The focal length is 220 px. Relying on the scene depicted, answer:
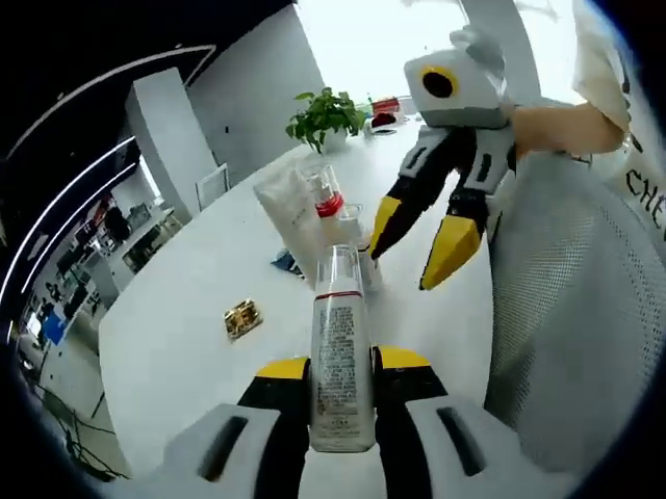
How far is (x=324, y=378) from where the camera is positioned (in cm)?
8.5

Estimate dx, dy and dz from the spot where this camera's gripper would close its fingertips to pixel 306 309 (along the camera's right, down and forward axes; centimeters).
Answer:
(-4.2, 3.5, 17.9)

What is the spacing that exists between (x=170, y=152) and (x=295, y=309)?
2682 millimetres

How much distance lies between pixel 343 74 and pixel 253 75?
140.3 cm

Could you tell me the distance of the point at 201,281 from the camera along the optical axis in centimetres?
44.9

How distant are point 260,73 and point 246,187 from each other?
243.3 cm

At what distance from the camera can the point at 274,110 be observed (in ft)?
8.240

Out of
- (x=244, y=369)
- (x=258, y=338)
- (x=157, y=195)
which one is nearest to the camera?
(x=244, y=369)

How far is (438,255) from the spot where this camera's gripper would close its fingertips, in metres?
0.080

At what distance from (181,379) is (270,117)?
3.219 meters

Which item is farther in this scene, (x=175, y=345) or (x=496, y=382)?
(x=175, y=345)

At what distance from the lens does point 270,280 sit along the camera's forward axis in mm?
380

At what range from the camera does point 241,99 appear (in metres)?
2.538

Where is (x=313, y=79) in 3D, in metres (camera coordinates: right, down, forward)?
(-0.291, -2.027, 2.044)

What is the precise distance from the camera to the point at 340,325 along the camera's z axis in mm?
102

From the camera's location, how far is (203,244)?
0.624 meters

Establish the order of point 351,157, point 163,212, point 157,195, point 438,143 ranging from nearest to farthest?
point 438,143
point 351,157
point 163,212
point 157,195

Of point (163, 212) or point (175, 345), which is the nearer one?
point (175, 345)

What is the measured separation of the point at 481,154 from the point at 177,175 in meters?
2.811

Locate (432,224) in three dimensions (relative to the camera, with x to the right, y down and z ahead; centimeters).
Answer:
(17.3, -4.6, 37.8)

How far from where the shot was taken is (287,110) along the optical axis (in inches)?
96.31

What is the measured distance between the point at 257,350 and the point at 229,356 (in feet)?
0.165

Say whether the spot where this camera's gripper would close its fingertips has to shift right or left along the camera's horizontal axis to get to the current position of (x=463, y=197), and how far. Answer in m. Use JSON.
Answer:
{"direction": "right", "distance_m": 0.083}

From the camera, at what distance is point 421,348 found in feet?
0.688

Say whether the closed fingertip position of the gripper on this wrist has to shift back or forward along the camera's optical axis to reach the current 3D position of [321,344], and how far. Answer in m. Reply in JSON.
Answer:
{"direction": "back", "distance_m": 0.028}

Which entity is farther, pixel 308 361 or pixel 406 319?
pixel 406 319

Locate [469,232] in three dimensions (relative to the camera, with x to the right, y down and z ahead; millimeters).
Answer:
(78, -10, 114)
